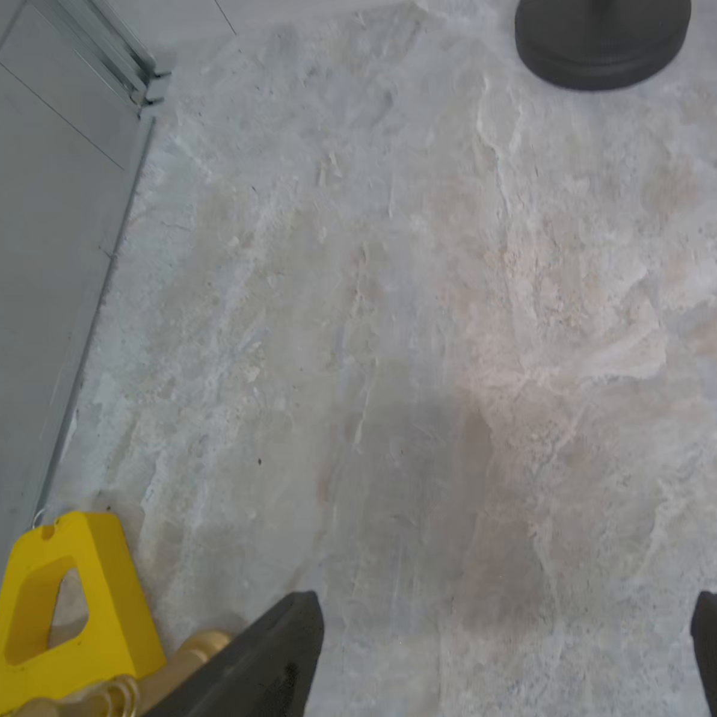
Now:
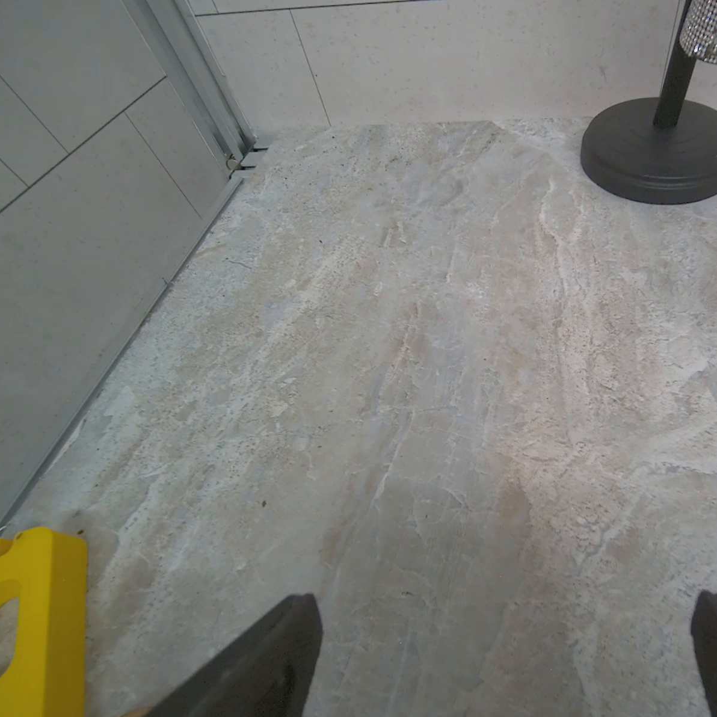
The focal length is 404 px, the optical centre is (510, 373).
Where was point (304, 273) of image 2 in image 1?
[243, 228]
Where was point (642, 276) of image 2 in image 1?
[584, 185]
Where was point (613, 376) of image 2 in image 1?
[558, 297]
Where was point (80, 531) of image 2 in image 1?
[108, 507]
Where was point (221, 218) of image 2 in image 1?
[142, 174]
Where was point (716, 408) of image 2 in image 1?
[654, 315]
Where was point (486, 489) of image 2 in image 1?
[451, 420]
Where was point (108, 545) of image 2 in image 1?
[136, 515]
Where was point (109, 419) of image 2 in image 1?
[100, 406]
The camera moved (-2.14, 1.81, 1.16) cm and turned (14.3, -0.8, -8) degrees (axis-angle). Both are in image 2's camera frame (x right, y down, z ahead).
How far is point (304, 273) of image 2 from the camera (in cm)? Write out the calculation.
In image 1: (243, 228)
Lens distortion: small, but non-square pixels can throw off triangulation
Depth ≈ 25.3 cm
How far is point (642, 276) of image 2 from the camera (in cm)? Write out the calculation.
In image 1: (584, 185)
Lens distortion: small, but non-square pixels can throw off triangulation
Depth ≈ 23.1 cm
